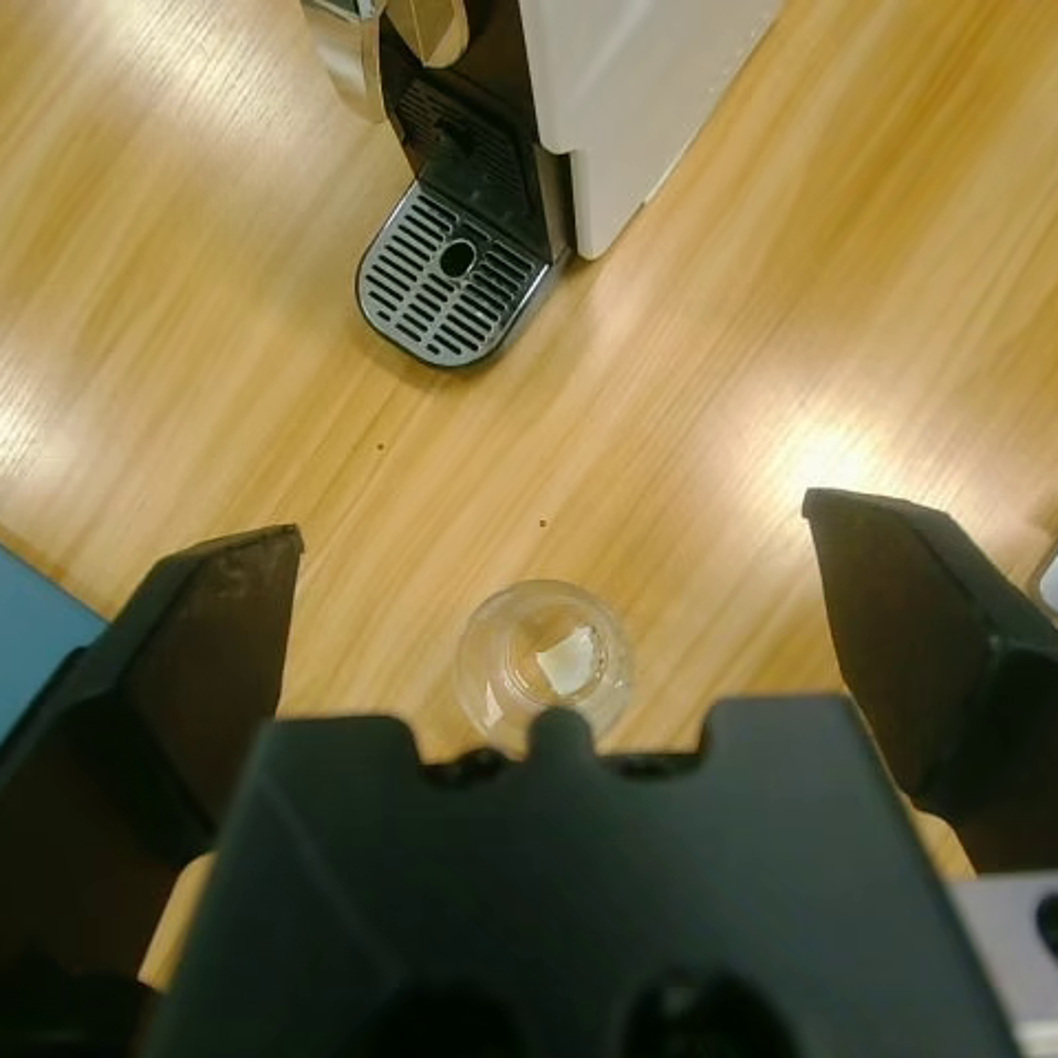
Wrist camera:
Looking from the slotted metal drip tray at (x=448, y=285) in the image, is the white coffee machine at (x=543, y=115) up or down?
up

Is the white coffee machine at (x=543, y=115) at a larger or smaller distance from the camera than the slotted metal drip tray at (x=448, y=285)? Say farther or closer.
closer

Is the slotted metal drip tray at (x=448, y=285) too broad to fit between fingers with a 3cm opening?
yes

